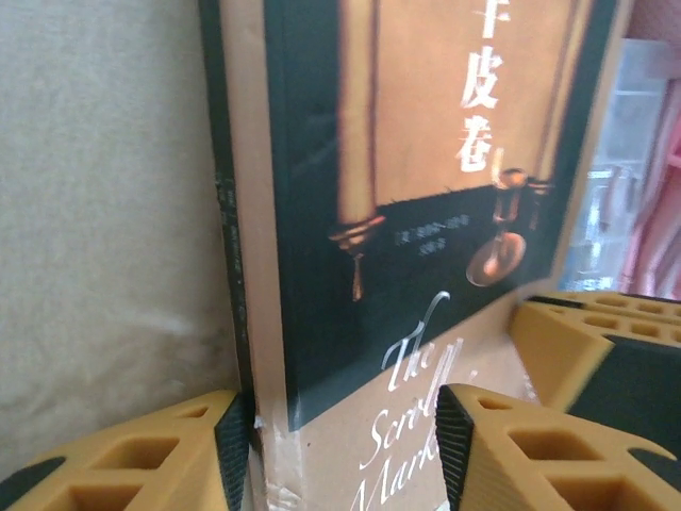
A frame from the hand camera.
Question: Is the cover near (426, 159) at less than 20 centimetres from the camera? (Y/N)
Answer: Y

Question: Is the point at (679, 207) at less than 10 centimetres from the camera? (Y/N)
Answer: N

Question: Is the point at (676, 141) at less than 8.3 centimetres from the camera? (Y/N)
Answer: N

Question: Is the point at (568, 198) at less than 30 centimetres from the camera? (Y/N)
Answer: Y

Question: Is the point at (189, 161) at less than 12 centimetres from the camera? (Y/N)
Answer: Y

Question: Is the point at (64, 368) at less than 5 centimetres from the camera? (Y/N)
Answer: N

